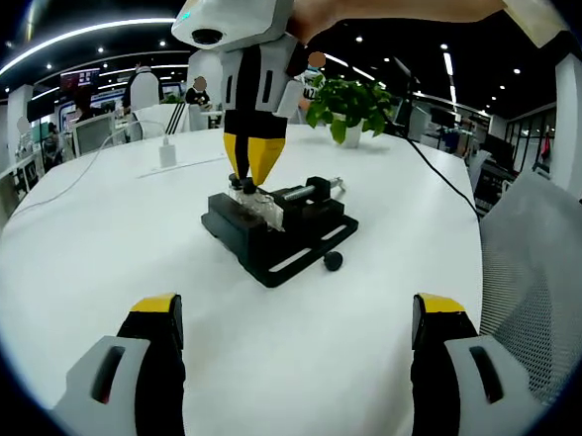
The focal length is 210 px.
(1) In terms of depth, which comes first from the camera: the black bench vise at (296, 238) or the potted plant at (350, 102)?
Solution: the black bench vise
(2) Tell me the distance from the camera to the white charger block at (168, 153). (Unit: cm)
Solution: approximately 39.7 centimetres
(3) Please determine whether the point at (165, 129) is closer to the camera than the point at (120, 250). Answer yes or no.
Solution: no
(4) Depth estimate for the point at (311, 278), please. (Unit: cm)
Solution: approximately 18.1 centimetres
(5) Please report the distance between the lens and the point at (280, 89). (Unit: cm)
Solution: approximately 12.9 centimetres
